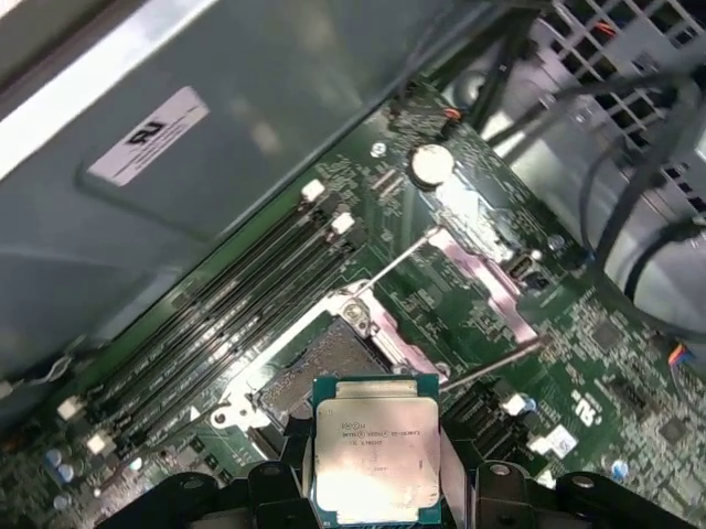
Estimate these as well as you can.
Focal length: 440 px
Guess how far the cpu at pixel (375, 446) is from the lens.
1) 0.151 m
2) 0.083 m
1) 0.151 m
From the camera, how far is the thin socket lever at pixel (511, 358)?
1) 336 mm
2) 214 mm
2) 214 mm
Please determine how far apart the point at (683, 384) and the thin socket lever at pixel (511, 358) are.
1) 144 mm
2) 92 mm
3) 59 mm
2) 92 mm
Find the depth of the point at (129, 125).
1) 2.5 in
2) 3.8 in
2) 3.8 in
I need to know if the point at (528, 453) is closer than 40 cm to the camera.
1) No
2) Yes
2) Yes
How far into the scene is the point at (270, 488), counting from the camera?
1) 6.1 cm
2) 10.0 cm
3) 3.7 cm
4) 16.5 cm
2) 10.0 cm
